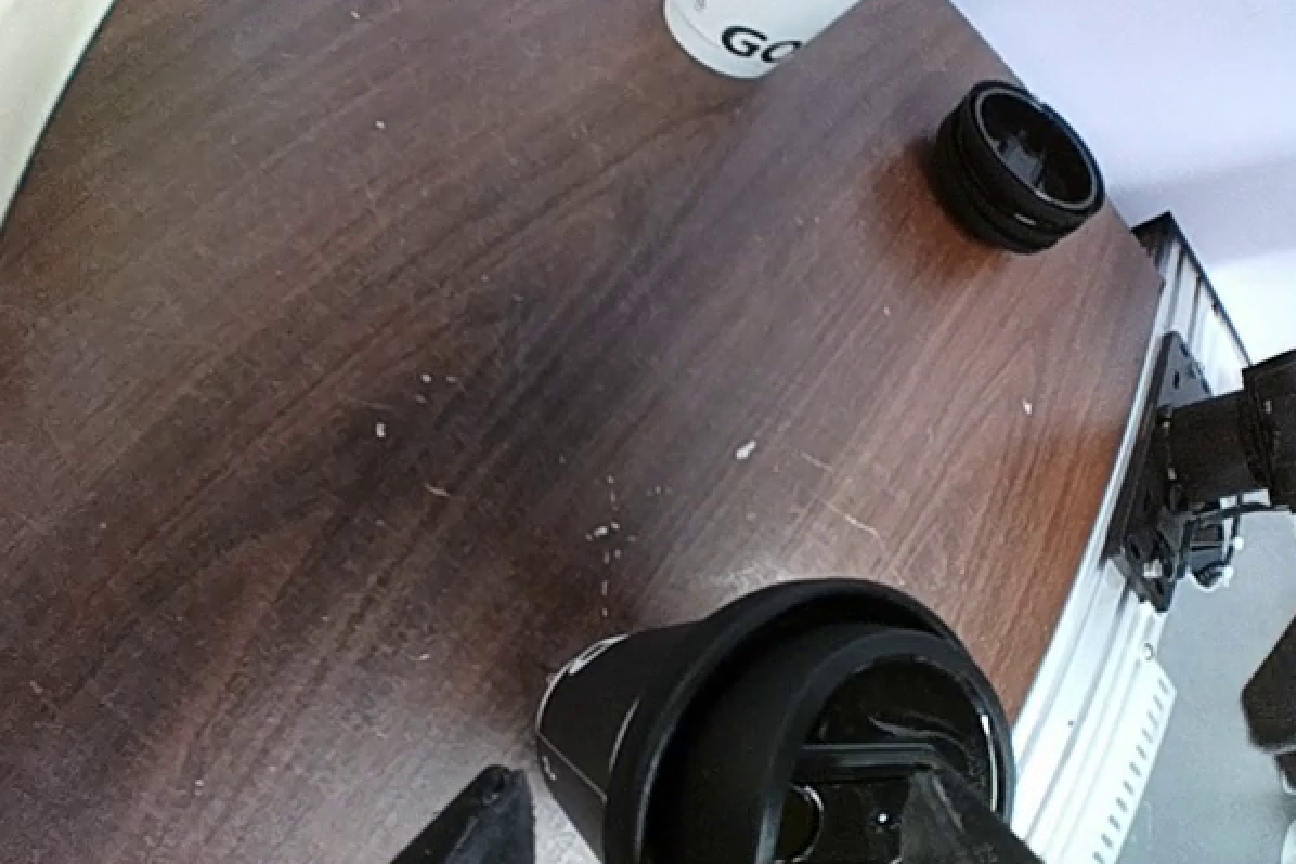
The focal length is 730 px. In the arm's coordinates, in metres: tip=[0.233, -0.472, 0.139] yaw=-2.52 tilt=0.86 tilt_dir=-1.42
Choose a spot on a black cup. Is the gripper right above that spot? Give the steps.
Black cup: pixel (729, 756)
Spot straight below the gripper: (671, 789)
Offset right in the image: about 0.007 m
Offset up in the image: about 0.006 m
Image right, in the arm's axes = (cos(yaw), sin(yaw)) = (cos(-2.52), sin(-2.52)) = (-0.813, -0.582)
Image up, in the arm's axes = (-sin(yaw), cos(yaw)) = (0.582, -0.813)
Move = offset right * image right + offset up * image up = 0.007 * (-0.813, -0.582) + 0.006 * (0.582, -0.813) = (-0.002, -0.009) m
Target = tip + move = (0.233, -0.472) + (-0.002, -0.009) = (0.231, -0.481) m
Distance to move = sqrt((-0.002)^2 + (-0.009)^2) = 0.009 m
Lined up (within 0.02 m)? 0.009 < 0.02, so yes
